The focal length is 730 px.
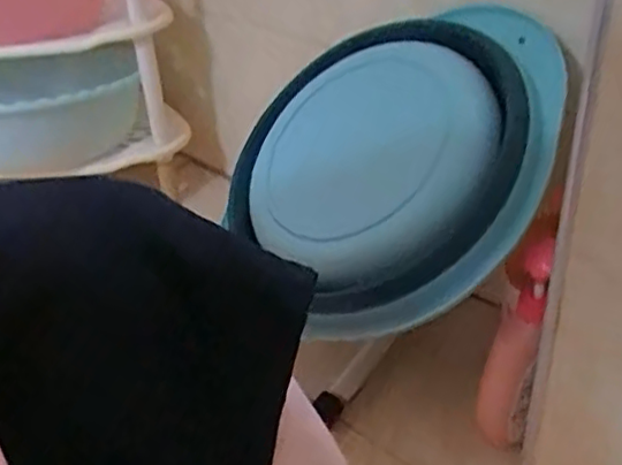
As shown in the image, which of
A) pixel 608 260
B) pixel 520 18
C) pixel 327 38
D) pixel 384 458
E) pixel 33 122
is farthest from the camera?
pixel 33 122

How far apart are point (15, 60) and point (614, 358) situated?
3.133 feet

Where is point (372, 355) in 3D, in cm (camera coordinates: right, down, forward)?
(9.0, 18.0, 107.3)

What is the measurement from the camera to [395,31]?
2.504ft

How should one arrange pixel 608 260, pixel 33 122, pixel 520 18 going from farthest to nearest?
pixel 33 122 → pixel 520 18 → pixel 608 260

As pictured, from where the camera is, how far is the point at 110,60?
1055 mm

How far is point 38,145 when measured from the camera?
45.61 inches

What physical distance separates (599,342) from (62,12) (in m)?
0.916

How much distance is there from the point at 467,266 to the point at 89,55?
27.85 inches

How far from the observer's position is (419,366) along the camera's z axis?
976 mm

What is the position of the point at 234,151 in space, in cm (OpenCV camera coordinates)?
(-12.4, -13.1, 117.8)

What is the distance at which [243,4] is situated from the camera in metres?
1.032

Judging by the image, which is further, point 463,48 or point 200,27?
point 200,27

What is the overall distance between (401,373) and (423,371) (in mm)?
30

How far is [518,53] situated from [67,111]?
2.380 ft

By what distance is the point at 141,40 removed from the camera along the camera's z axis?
40.55 inches

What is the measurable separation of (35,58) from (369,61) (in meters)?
0.586

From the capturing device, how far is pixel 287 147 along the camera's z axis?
84.4 centimetres

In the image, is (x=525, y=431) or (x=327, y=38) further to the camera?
(x=327, y=38)

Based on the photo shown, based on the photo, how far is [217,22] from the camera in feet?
3.525

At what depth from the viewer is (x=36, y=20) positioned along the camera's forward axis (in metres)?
1.124

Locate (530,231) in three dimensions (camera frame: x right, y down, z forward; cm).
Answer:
(23.0, -0.1, 76.6)

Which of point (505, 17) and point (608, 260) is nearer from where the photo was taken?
point (608, 260)
